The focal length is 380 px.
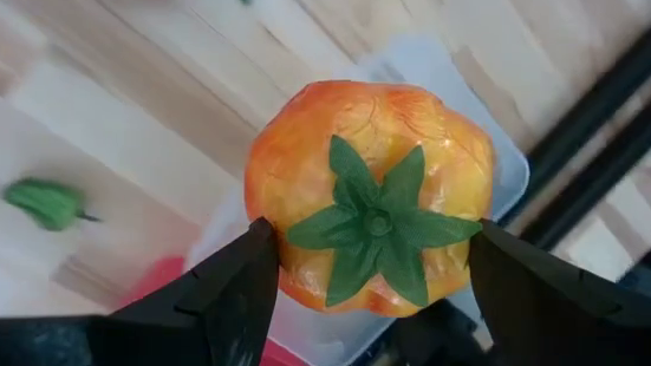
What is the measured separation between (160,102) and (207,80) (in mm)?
31

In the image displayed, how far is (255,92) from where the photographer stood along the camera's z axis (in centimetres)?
24.5

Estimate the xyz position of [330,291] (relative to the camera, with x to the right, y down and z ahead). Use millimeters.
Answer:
(1, 29, 104)

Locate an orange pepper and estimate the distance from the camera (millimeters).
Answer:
[366, 189], 97 millimeters

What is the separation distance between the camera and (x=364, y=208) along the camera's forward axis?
9.8 cm

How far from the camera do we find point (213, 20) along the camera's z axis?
226 millimetres

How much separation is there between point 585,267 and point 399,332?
22.1 centimetres

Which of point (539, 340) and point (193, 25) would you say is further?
point (193, 25)

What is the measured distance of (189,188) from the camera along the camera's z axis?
0.844 ft

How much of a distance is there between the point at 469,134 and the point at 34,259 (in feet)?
0.908

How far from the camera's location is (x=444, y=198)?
0.099 metres

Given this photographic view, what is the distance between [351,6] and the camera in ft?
0.788

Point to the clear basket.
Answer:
(509, 177)

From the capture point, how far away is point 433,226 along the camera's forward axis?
98 mm

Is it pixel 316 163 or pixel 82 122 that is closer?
pixel 316 163

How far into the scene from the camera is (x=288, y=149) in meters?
0.105

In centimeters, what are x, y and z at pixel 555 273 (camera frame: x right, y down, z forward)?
(4.4, 1.7, 7.2)

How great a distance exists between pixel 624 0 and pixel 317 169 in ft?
1.068

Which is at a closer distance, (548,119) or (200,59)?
(200,59)
